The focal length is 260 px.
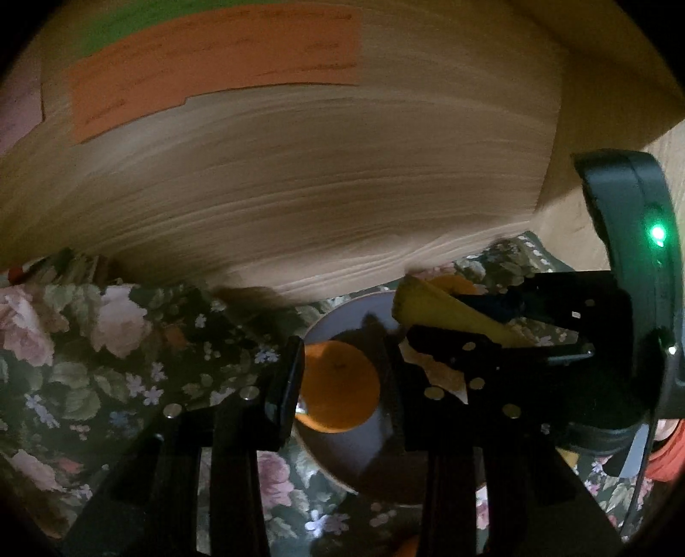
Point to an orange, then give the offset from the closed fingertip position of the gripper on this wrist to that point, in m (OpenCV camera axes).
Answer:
(338, 388), offset (-0.002, 0.030, 0.011)

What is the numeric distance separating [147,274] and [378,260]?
0.218m

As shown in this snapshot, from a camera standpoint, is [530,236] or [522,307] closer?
[522,307]

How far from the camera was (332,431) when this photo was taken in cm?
14.1

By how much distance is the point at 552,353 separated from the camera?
8.2 cm

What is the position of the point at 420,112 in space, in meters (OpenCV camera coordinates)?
(0.064, -0.135, 0.180)

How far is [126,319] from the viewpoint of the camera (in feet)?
0.373

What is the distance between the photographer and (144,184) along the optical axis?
13.4cm

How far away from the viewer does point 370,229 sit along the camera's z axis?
23.8 cm

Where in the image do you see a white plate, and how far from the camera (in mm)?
[338, 319], 233 mm

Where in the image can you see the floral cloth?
(107, 364)

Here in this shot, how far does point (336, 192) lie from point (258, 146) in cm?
7.3

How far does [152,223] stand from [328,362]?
159mm

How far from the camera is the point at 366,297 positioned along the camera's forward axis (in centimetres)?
25.3

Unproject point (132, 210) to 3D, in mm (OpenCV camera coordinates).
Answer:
(-150, -47, 140)

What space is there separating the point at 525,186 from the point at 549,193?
0.185ft

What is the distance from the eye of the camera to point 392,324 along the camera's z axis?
0.233 metres

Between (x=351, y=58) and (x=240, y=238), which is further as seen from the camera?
(x=240, y=238)

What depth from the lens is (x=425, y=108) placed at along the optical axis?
178mm

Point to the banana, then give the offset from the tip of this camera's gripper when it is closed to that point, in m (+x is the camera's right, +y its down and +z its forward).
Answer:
(433, 306), offset (0.055, -0.016, 0.021)
